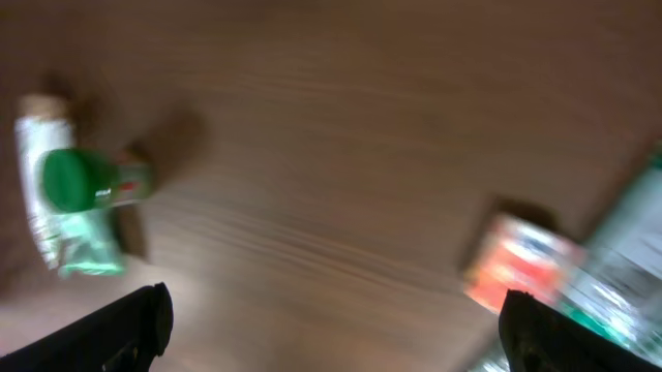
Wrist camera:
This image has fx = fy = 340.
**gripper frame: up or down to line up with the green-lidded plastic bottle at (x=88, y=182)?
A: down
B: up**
A

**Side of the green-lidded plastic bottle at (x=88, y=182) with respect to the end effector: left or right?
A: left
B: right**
A

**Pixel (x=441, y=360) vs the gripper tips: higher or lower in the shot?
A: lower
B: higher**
A

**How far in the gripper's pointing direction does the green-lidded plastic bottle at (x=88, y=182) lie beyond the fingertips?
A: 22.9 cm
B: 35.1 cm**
A

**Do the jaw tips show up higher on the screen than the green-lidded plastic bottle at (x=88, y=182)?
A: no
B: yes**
A

